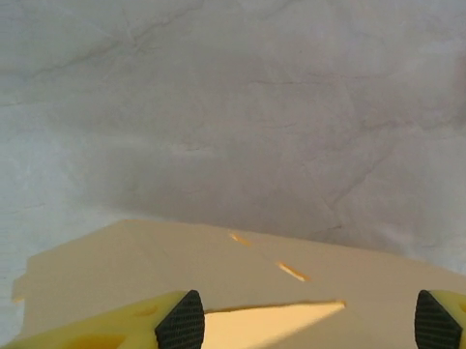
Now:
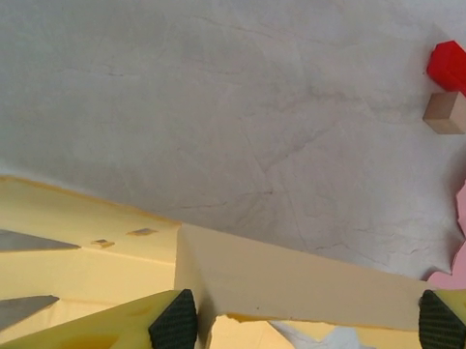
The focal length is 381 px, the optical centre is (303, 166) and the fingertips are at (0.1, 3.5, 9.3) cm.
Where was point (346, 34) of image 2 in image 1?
[389, 63]
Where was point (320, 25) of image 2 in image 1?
[363, 61]
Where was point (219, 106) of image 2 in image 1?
[283, 158]
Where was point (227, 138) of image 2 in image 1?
[294, 185]
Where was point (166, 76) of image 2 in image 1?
[234, 141]
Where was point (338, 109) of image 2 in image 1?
[392, 136]
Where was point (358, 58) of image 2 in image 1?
[404, 83]
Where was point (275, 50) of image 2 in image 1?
[325, 95]
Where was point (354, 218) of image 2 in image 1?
[421, 237]
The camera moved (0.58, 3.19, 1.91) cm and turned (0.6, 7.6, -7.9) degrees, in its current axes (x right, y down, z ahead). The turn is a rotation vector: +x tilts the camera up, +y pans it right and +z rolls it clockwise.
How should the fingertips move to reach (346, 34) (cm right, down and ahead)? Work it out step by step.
In image 1: (389, 63)
Lens distortion: small
Corrected for the turn = (389, 63) rotated by (-0.6, -7.6, 7.9) degrees = (350, 79)
Parallax in y = 79 − 34 = 45 px
Pixels from centre = 79 − 166 = -87 px
Depth = (focal length × move down − pixels from centre × move ahead) ÷ parallax = (381 × 3.19 − (-87) × 1.91) ÷ 45 = (1215.39 − (-166.17)) ÷ 45 = 1381.56 ÷ 45 = 30.7 cm
Right of the camera = (x − centre x) × depth ÷ focal length = (346 − 303) × 30.7 ÷ 381 = 3.5 cm
Down from the camera = (y − centre y) × depth ÷ focal length = (34 − 166) × 30.7 ÷ 381 = -10.6 cm
Offset = (right, down, depth) − fingertips = (3.5, -10.6, 30.7) − (0.1, 3.5, 9.3) = (3.4, -14.1, 21.4) cm
Is that point where the fingertips would close? no
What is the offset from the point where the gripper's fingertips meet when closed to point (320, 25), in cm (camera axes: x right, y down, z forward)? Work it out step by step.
In image 1: (363, 61)
Lens distortion: small
Corrected for the turn = (363, 61) rotated by (-0.6, -7.6, 7.9) degrees = (325, 72)
Parallax in y = 72 − 25 = 47 px
Pixels from centre = 72 − 166 = -94 px
Depth = (focal length × move down − pixels from centre × move ahead) ÷ parallax = (381 × 3.19 − (-94) × 1.91) ÷ 47 = (1215.39 − (-179.54)) ÷ 47 = 1394.93 ÷ 47 = 29.7 cm
Right of the camera = (x − centre x) × depth ÷ focal length = (320 − 303) × 29.7 ÷ 381 = 1.3 cm
Down from the camera = (y − centre y) × depth ÷ focal length = (25 − 166) × 29.7 ÷ 381 = -11.0 cm
Offset = (right, down, depth) − fingertips = (1.3, -11.0, 29.7) − (0.1, 3.5, 9.3) = (1.2, -14.5, 20.4) cm
Is that point where the fingertips would close? no
